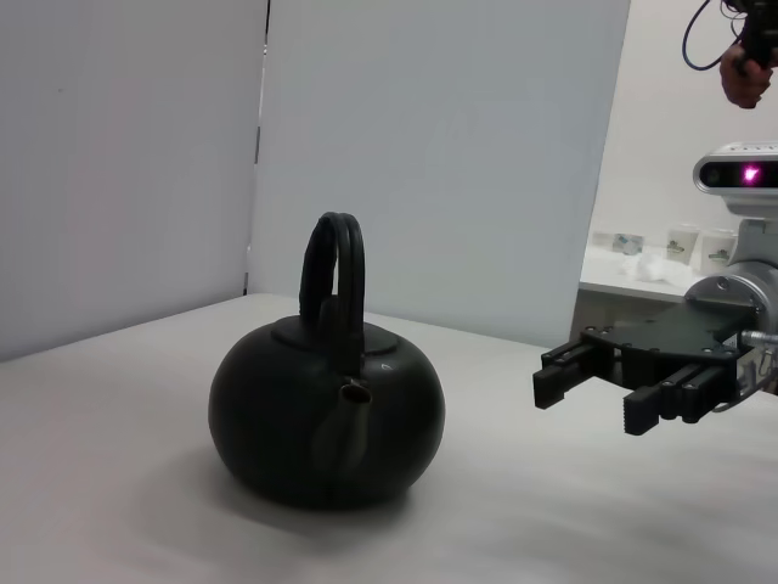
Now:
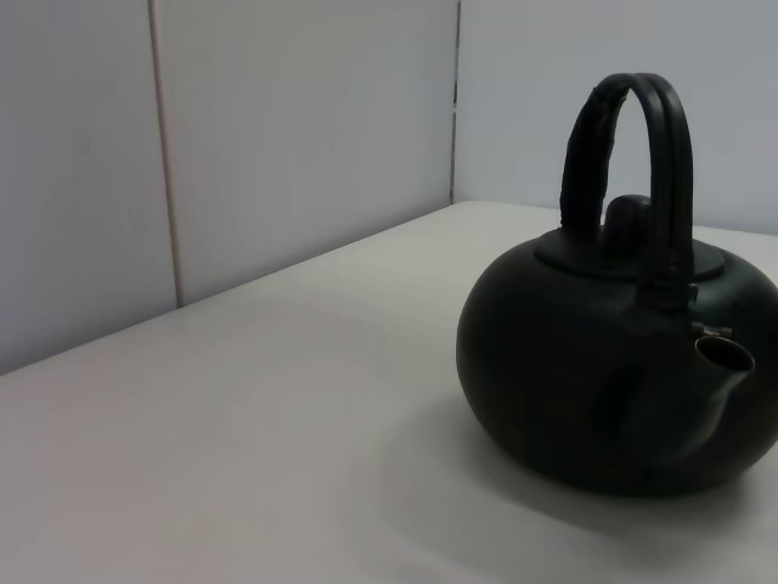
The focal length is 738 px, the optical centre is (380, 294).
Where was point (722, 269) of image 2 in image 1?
[394, 348]
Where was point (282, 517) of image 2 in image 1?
[52, 529]
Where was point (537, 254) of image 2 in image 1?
[272, 332]
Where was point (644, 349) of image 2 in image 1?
[329, 398]
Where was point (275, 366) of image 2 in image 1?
[59, 422]
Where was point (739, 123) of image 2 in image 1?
[471, 247]
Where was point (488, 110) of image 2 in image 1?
[280, 217]
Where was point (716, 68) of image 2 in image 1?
[454, 204]
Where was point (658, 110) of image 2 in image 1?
[346, 240]
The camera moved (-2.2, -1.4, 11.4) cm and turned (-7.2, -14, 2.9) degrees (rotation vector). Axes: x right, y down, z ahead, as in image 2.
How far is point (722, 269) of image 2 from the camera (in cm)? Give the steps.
In image 1: (394, 348)
Lens distortion: small
Corrected for the turn = (394, 348) rotated by (7.2, 14, -2.9) degrees = (579, 249)
Disparity in x = 579 - 722 = -143 px
Pixels from centre = 579 - 380 = 199 px
Depth = (focal length * move right - pixels from centre * move ahead) / disparity = (738 * (-2.2) - 199 * 11.4) / (-143) = (-1623.6 - 2268.6) / (-143) = -3892.2 / (-143) = 27.2 cm
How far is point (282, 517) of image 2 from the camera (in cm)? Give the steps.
In image 1: (52, 529)
Lens distortion: small
Corrected for the turn = (52, 529) rotated by (7.2, 14, -2.9) degrees = (266, 428)
Disparity in y = 428 - 517 = -89 px
Pixels from centre = 428 - 294 = 134 px
Depth = (focal length * move down - pixels from centre * move ahead) / disparity = (738 * (-1.4) - 134 * 11.4) / (-89) = (-1033.2 - 1527.6) / (-89) = -2560.8 / (-89) = 28.8 cm
